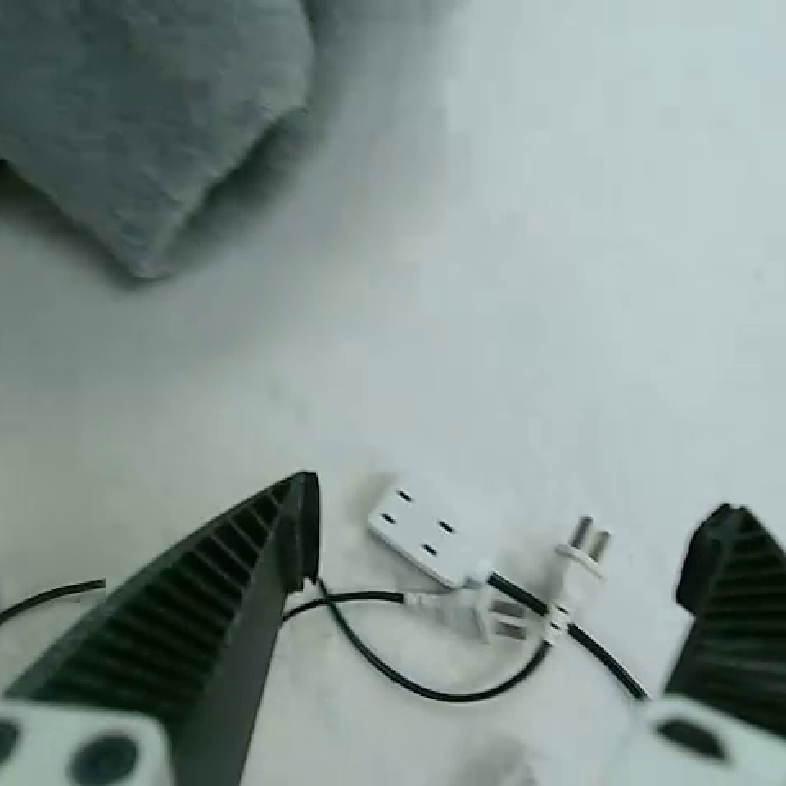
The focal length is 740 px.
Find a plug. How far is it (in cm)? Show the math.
Location: (577, 577)
Endpoints: (569, 627), (588, 517)
Span in pixels = √((588 - 569)² + (627 - 517)²) = 112 px
Physical span ≈ 4.6 cm
Distance from the camera = focal length · physical span / span in pixels = 740 · 4.6 / 112 = 30.4 cm
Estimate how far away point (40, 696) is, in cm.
7.9
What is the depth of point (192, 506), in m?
0.355
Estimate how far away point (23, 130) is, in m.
0.260
